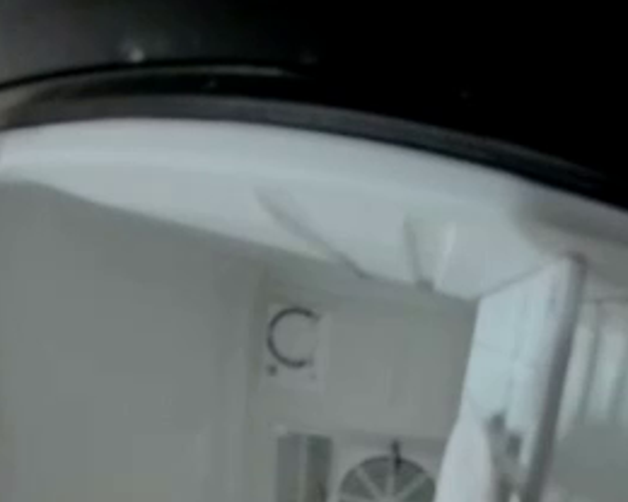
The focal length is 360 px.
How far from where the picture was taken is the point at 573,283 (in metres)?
0.092

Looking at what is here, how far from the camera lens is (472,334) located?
9.95 inches

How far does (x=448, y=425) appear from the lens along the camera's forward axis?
0.807 ft

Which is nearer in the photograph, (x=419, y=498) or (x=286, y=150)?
(x=286, y=150)

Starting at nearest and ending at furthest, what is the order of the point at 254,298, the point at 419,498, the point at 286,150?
the point at 286,150 → the point at 419,498 → the point at 254,298

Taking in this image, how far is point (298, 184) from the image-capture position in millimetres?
123

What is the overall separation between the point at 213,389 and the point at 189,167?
0.205m

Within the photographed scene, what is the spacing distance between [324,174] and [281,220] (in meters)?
0.063

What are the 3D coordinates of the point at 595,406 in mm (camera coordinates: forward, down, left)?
(211, 121, -219)

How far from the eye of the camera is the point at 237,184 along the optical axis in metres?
0.113

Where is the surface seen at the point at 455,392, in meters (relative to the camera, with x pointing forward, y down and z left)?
(0.249, 0.107, -0.102)

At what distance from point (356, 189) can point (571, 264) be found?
0.231ft

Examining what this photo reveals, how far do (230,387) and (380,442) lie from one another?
4.88 inches

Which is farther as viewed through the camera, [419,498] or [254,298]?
[254,298]

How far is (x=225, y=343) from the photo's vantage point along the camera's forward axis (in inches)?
11.07

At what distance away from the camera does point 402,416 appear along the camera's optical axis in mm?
259

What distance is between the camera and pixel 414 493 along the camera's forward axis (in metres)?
0.238

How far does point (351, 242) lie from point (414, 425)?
6.97 inches

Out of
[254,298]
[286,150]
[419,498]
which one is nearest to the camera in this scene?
[286,150]

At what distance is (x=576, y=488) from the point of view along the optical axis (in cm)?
20.4

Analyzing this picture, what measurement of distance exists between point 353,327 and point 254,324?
8.0 cm

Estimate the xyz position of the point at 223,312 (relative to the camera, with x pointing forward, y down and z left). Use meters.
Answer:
(0.279, 0.042, 0.066)
